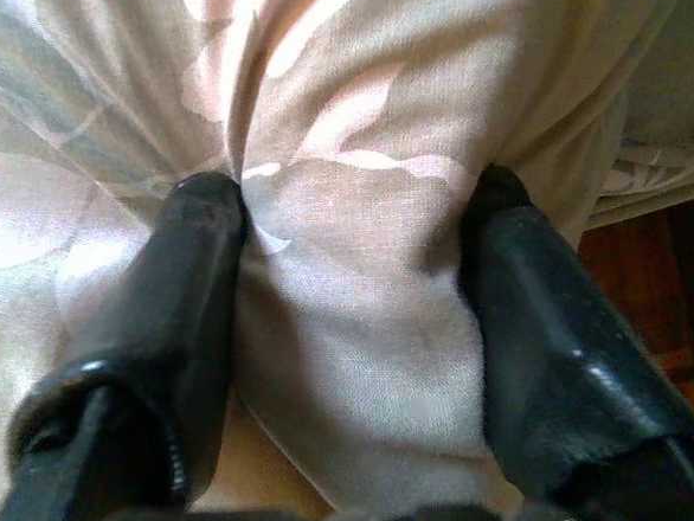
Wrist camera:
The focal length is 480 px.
line length the surface at (180, 165) to the surface at (410, 486):
2.7 inches
farther of the surface at (108, 58) and the surface at (558, 174):
the surface at (558, 174)
the surface at (180, 165) observed depth:
3.5 inches
distance camera to the surface at (410, 486):
2.9 inches
